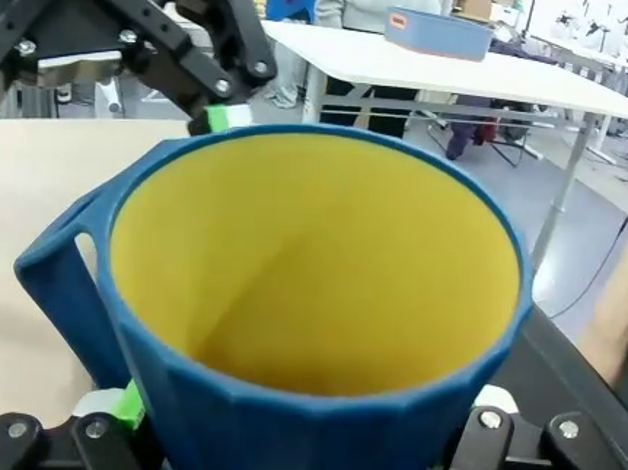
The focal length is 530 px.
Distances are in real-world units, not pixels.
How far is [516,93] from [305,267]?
1.11m

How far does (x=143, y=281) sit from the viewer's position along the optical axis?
9.8 cm

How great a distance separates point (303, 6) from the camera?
9.766ft

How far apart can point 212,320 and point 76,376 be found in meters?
0.14

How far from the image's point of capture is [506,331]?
0.249 feet

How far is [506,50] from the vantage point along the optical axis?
11.211 feet

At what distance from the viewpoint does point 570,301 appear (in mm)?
1920

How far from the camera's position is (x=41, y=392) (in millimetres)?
217

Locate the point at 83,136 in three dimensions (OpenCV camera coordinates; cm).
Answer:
(-22.2, -9.5, 47.1)

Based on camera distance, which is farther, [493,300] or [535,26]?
[535,26]

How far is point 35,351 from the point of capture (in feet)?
0.78

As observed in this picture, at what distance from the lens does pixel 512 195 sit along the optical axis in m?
2.82

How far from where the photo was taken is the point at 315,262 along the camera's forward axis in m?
0.13

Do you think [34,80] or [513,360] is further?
[513,360]

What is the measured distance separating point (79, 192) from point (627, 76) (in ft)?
16.40

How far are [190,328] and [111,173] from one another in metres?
0.33

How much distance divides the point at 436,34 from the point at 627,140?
3.99 m

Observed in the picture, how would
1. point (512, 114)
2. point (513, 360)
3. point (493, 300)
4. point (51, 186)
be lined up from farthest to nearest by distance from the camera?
point (512, 114) > point (51, 186) > point (513, 360) > point (493, 300)

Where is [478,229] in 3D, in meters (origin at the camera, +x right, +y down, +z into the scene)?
(0.033, -0.001, 0.103)

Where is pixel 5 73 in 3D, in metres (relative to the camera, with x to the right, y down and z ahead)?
(-0.103, -0.054, 0.150)

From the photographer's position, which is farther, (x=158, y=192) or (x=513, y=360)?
(x=513, y=360)

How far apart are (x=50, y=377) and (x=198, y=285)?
0.15 meters

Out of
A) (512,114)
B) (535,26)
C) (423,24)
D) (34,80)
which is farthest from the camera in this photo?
(535,26)
